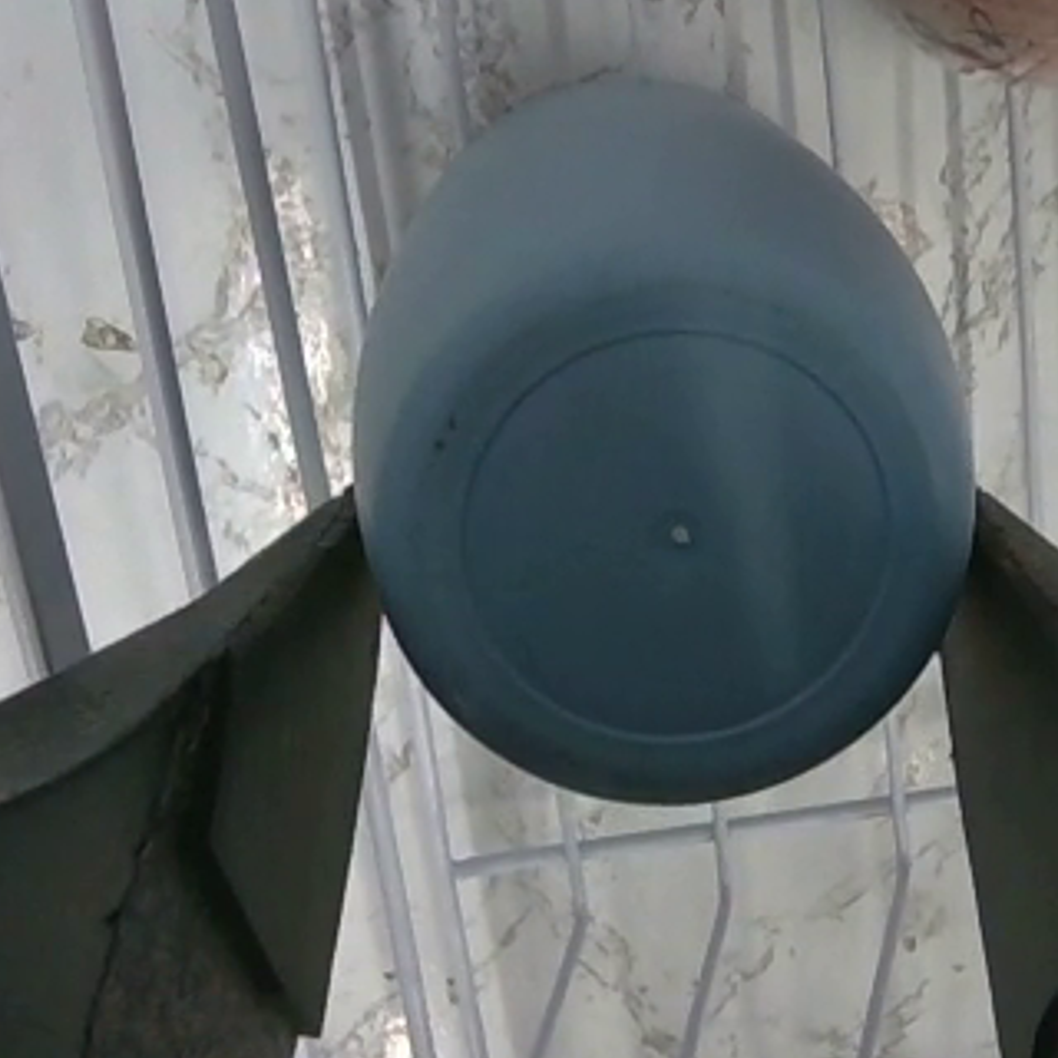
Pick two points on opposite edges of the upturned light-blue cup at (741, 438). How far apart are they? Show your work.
Actual size ≈ 5.6 cm
Edge pixels: (355, 438), (970, 438)
Apparent size = 970 - 355 = 615 px
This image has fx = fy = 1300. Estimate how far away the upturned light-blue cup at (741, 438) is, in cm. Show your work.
Depth = focal length × actual size / apparent size = 1300 × 5.6 / 615 = 11.8 cm
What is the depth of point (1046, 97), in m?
0.231
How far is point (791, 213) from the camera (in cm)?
11.8
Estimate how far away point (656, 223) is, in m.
0.111
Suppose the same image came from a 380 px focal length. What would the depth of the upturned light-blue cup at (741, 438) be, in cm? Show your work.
Depth = focal length × actual size / apparent size = 380 × 5.6 / 615 = 3.5 cm
